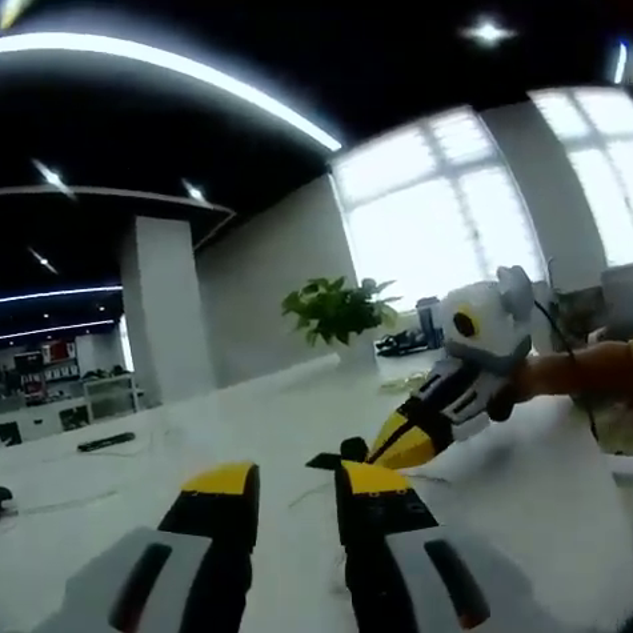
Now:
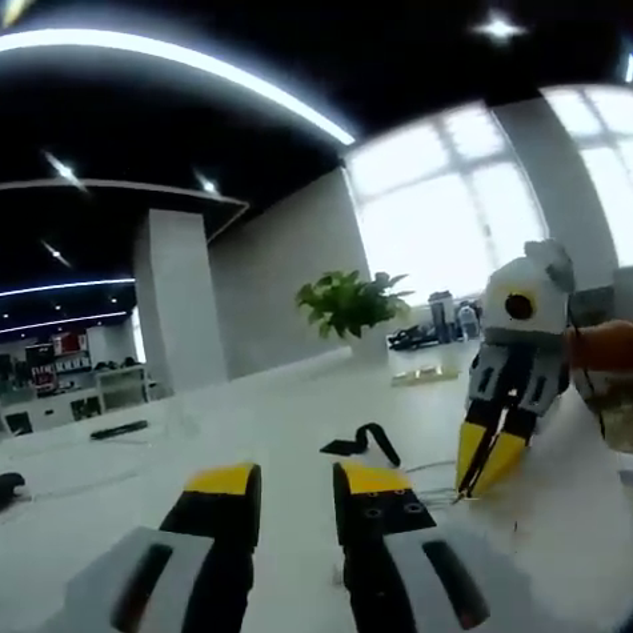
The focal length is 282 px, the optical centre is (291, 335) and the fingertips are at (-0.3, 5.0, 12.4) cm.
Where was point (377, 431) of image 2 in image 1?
[361, 444]
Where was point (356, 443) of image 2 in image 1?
[340, 456]
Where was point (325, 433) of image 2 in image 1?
[312, 444]
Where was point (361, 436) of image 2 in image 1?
[348, 448]
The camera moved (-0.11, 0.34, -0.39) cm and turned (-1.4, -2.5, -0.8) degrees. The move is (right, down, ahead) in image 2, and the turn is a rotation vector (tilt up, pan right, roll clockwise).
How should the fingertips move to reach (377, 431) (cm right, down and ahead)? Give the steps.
In image 1: (361, 444)
Lens distortion: small
Without the rotation = (361, 444) rotated by (1.4, 2.5, 0.8) degrees = (372, 438)
Disparity in y = 438 − 431 = 7 px, too small to triangulate
Depth ≈ 27.3 cm
Right of the camera ≈ 9.0 cm
Down from the camera ≈ 10.0 cm
From the fingertips = (right, down, depth) − fingertips = (9.0, 10.0, 27.3) − (-0.3, 5.0, 12.4) = (9.3, 5.0, 14.9) cm
Is that point where the fingertips would close? no
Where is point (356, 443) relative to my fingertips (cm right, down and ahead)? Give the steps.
In image 1: (340, 456)
Lens distortion: small
Without the rotation = (340, 456) rotated by (1.4, 2.5, 0.8) degrees = (351, 450)
Disparity in y = 450 − 443 = 7 px, too small to triangulate
Depth ≈ 29.5 cm
Right of the camera ≈ 7.3 cm
Down from the camera ≈ 12.1 cm
From the fingertips = (right, down, depth) − fingertips = (7.3, 12.1, 29.5) − (-0.3, 5.0, 12.4) = (7.6, 7.1, 17.1) cm
Is that point where the fingertips would close? no
